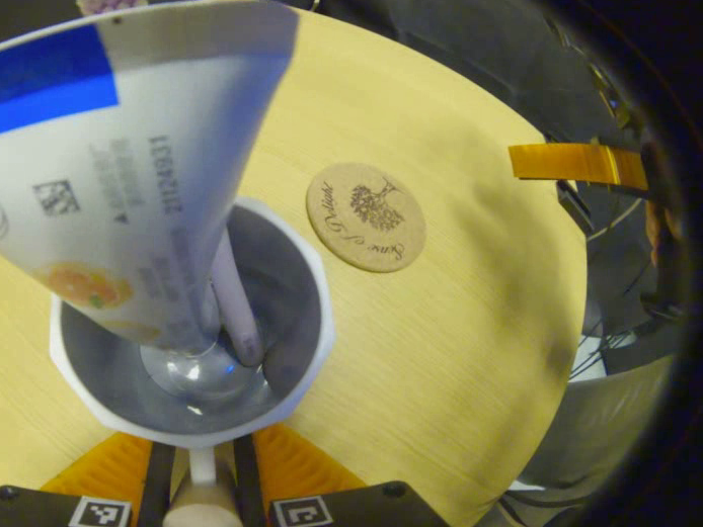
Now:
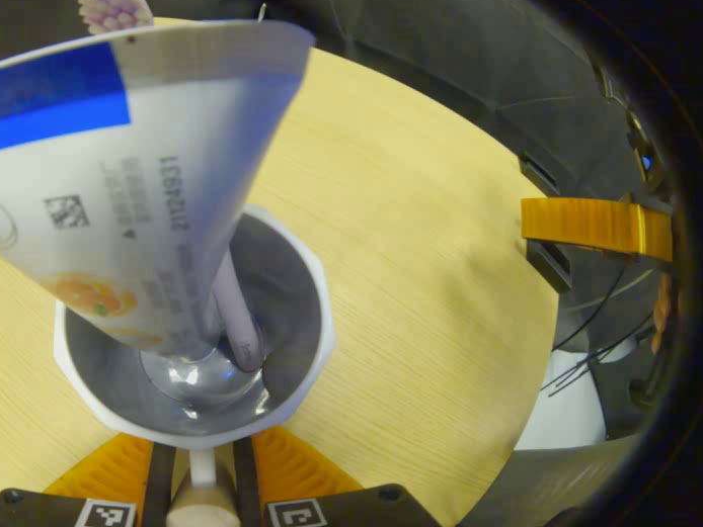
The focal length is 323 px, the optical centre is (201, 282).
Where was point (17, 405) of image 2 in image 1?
hidden
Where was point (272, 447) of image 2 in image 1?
on the gripper
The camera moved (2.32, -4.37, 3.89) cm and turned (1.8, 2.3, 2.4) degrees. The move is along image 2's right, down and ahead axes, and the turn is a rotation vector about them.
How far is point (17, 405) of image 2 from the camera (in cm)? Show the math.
Match in image 1: hidden, so can't triangulate
Depth by eye ≈ 16.6 cm
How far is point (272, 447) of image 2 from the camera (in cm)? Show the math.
Match in image 1: it moves with the camera, so can't triangulate
Depth by eye ≈ 10.6 cm
